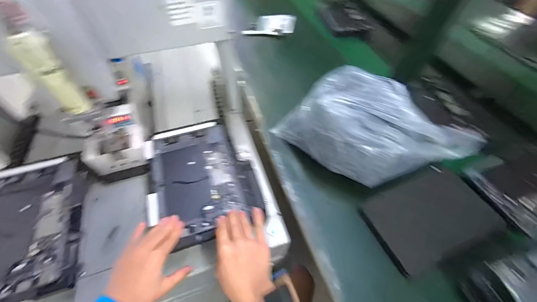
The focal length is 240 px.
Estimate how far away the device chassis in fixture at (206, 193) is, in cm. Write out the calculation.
Edge pixels: (147, 218), (257, 181)
True size ≈ 25.2 cm
Size in the image = √((257 - 147)² + (218 - 181)²) = 116 px
Distance = focal length · true size / size in the image = 240 · 25.2 / 116 = 52.1 cm
